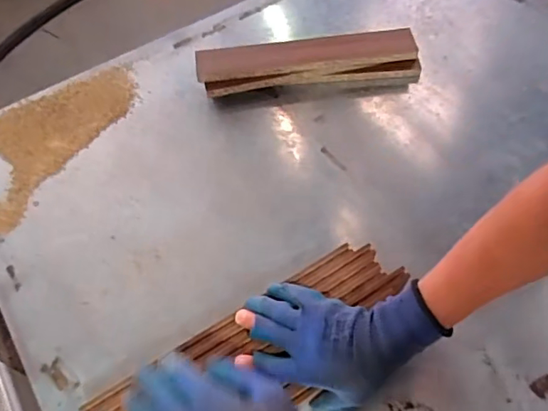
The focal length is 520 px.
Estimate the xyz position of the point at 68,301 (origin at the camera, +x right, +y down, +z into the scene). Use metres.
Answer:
(-0.259, 0.121, 0.653)

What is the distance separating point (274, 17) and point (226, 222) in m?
0.430

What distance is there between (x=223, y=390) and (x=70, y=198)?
0.418m

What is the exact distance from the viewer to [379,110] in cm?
80.8

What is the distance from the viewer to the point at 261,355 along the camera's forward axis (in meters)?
0.540

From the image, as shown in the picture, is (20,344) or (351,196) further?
(351,196)

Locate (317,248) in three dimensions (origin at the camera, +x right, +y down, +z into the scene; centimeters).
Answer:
(5.7, 5.7, 68.4)

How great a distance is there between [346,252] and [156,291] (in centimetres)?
24.5

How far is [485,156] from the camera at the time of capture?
2.454 ft

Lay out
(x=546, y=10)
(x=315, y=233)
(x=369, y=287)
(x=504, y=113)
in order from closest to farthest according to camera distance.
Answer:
(x=369, y=287) < (x=315, y=233) < (x=504, y=113) < (x=546, y=10)

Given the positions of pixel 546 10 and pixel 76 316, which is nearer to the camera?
pixel 76 316

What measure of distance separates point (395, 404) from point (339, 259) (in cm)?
17.2

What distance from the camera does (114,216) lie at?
0.714 m

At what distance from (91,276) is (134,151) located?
0.205m

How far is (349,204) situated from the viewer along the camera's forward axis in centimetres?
72.0

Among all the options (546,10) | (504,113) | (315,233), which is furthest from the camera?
(546,10)

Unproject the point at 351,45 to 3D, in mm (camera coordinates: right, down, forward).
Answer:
(122, -251, 813)

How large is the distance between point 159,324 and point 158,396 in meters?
0.207

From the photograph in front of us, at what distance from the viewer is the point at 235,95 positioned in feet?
2.709

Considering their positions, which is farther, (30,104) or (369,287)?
(30,104)

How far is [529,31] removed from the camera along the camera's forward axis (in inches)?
35.68

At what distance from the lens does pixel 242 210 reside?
0.721 meters

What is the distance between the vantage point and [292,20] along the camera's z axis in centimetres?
92.2
